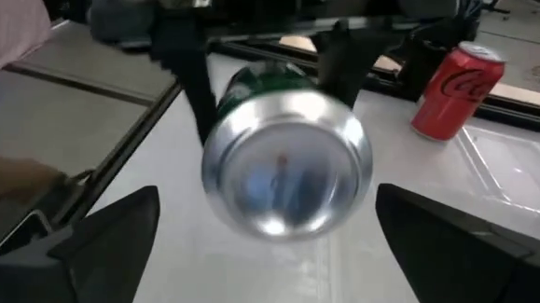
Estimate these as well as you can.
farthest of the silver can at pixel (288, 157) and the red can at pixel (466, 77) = The red can
